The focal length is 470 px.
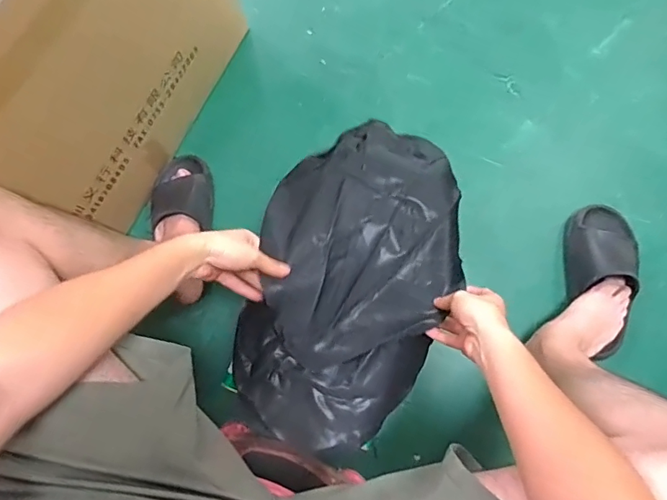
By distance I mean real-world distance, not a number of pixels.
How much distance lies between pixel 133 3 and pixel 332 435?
2.138 feet

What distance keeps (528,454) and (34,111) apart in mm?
669

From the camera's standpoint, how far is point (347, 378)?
0.667 m

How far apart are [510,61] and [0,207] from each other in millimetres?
990

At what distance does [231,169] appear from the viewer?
0.997m

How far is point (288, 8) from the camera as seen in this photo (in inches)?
41.93

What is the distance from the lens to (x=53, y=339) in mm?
385

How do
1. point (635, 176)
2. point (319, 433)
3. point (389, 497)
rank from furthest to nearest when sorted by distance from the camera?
point (635, 176) > point (319, 433) > point (389, 497)

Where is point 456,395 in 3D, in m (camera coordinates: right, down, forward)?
(0.229, 0.271, 0.882)

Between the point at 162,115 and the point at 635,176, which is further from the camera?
the point at 635,176

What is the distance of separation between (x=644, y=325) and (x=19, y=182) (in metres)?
1.109

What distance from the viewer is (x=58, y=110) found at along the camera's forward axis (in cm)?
61.9

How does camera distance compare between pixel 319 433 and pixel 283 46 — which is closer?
pixel 319 433

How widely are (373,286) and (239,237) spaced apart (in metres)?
0.202

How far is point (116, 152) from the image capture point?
2.622ft

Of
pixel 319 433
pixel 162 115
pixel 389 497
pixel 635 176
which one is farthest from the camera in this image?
pixel 635 176

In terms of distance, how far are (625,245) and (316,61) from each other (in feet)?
2.338

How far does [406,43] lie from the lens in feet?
3.352

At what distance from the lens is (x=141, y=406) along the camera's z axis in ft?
1.710

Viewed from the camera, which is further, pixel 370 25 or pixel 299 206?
pixel 370 25

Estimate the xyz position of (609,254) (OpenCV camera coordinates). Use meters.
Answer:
(0.493, 0.008, 0.847)

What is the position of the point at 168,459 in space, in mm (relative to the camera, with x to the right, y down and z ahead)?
(-177, 224, 504)

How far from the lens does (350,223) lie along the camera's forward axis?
0.692 meters
